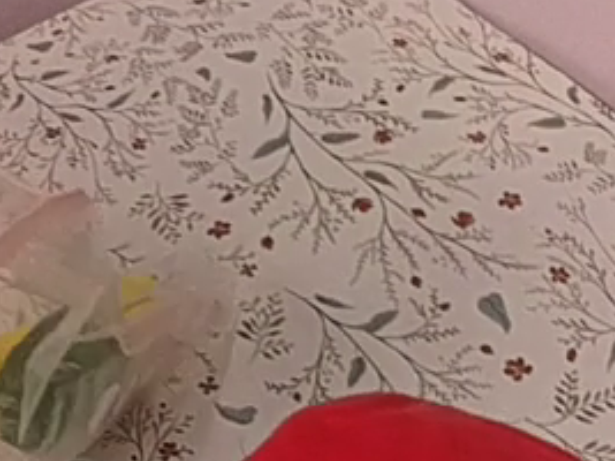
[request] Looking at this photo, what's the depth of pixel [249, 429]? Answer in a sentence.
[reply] The camera sees pixel [249, 429] at a depth of 463 mm.
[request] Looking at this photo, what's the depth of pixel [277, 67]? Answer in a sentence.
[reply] The camera sees pixel [277, 67] at a depth of 692 mm.
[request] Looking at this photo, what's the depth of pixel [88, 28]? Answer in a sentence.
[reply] The camera sees pixel [88, 28] at a depth of 778 mm.
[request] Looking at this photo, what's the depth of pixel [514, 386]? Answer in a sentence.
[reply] The camera sees pixel [514, 386] at a depth of 460 mm.
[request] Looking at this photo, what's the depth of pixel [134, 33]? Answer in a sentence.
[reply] The camera sees pixel [134, 33] at a depth of 760 mm.
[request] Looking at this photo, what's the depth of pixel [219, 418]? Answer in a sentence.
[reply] The camera sees pixel [219, 418] at a depth of 471 mm.
